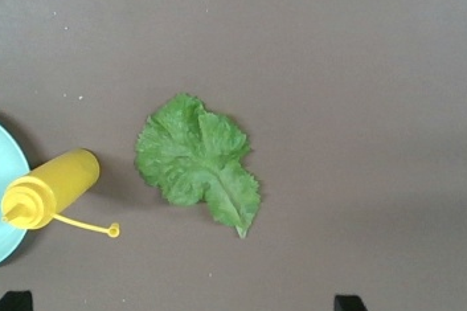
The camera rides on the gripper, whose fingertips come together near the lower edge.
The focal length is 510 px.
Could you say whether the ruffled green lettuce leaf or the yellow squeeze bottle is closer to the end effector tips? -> Given the ruffled green lettuce leaf and the yellow squeeze bottle, the closer one to the gripper is the yellow squeeze bottle.
